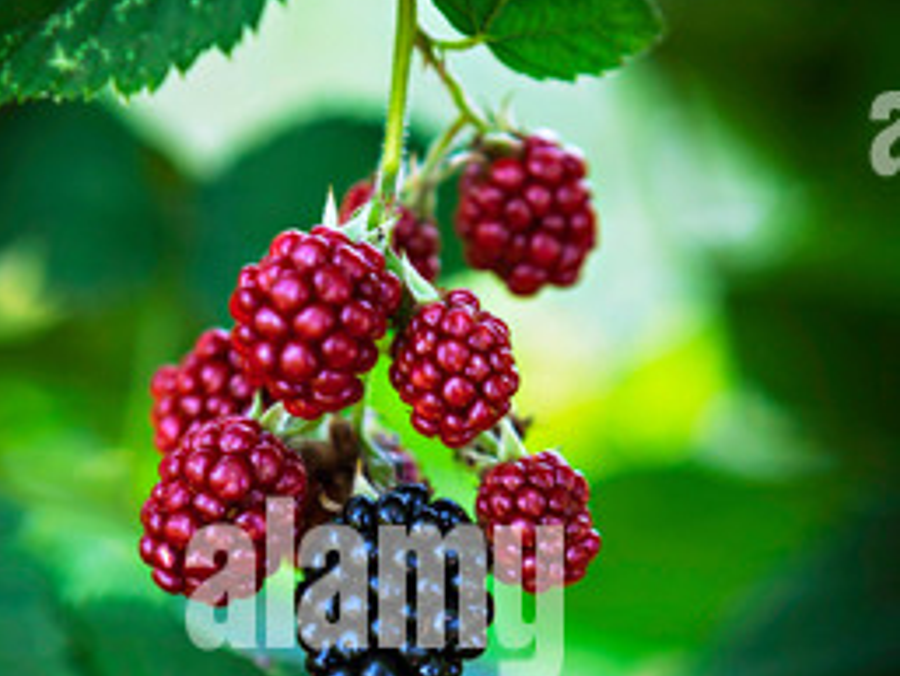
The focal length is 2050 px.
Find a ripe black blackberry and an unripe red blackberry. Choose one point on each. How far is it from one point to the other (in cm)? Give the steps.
Ripe black blackberry: at (393, 607), depth ~ 18.7 cm
Unripe red blackberry: at (313, 320), depth ~ 17.7 cm
Difference in the image plane ~ 2.6 cm
Depth difference = 18.7 - 17.7 = 1.0 cm
Straight-line distance = sqrt(difference in the image plane**2 + depth difference**2) = sqrt(2.6**2 + 1.0**2) = 2.8 cm
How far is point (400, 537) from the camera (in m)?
0.185
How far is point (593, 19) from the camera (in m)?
0.198
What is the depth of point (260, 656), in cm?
22.9
